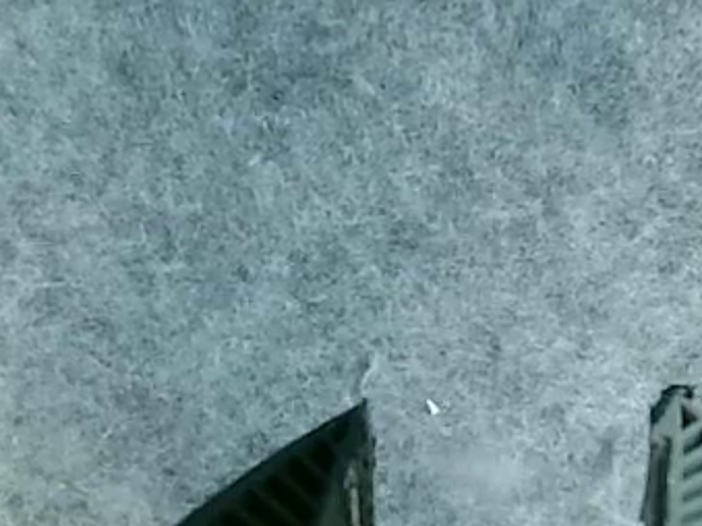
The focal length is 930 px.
point column 642, row 429 camera distance: 0.171 m
direct distance point column 413, row 257–point column 502, row 125: 0.028 m
range to point column 502, row 125: 0.162 m
point column 168, row 394 z distance from camera: 0.177 m
